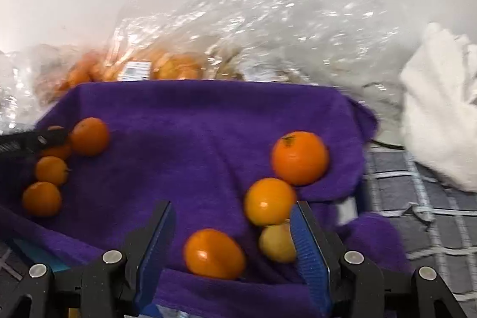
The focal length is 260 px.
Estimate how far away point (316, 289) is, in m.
0.073
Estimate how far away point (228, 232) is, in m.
0.172
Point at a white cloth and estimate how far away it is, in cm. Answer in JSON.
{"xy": [453, 114], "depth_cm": 16.6}
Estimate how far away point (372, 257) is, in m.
0.115
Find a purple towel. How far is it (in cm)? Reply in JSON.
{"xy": [202, 123], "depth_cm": 27.3}
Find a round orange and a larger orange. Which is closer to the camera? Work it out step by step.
Round orange: at (269, 200), depth ≈ 16.3 cm
Larger orange: at (299, 158), depth ≈ 18.4 cm
Compare the depths: 16.3 < 18.4
Answer: round orange
